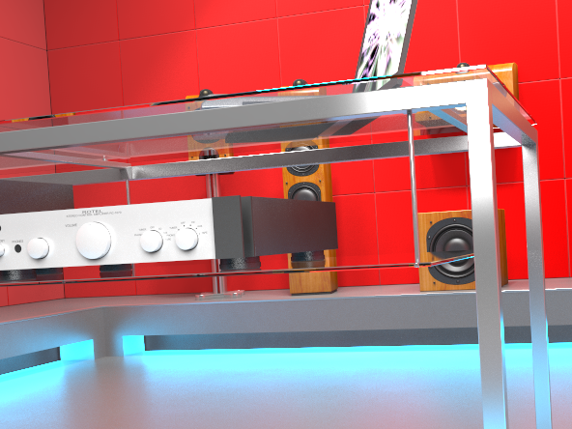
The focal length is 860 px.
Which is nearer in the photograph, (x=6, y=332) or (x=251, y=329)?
(x=6, y=332)

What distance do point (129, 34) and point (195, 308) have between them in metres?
1.89

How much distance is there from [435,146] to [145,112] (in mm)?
560

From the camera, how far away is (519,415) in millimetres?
2269

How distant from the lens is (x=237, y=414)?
2.58 m

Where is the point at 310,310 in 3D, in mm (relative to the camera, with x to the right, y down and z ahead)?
(113, 439, 3894)

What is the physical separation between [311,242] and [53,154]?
510mm

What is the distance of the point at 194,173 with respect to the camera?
5.38 ft

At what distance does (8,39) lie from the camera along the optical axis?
16.7 feet

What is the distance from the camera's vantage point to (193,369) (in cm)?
362

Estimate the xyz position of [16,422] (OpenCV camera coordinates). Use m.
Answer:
(-0.84, 0.65, 2.72)

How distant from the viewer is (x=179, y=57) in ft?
16.6

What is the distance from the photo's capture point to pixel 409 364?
3.33 meters

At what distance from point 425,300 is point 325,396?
1.06 meters

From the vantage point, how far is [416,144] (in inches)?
58.2

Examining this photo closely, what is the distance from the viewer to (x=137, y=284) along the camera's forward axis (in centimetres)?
515

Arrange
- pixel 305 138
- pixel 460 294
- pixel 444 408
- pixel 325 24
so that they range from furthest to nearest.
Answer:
pixel 325 24 → pixel 460 294 → pixel 444 408 → pixel 305 138

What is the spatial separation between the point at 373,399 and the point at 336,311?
1194 mm

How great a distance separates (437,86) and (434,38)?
3690mm

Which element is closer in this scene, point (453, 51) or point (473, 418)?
point (473, 418)

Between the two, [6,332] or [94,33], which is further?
[94,33]

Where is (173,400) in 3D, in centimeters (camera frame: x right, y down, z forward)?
(-38, 63, 291)

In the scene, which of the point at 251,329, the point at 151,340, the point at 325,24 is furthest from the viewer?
the point at 325,24
